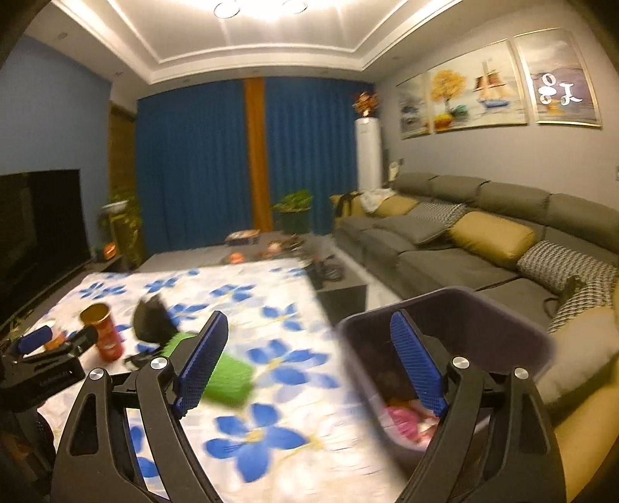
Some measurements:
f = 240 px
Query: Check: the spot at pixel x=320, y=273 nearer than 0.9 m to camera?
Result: no
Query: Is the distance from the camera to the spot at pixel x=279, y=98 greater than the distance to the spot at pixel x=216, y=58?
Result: yes
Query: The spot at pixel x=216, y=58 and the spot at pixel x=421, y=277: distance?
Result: 3.38 m
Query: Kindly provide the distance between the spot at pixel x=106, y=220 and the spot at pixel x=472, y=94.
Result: 3.75 m
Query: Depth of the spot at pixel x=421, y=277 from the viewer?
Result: 1.29 m
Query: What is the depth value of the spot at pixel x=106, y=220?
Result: 1.77 m
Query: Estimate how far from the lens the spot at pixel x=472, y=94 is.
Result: 1.44 m
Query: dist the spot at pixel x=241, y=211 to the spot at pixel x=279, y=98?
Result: 1.76 m
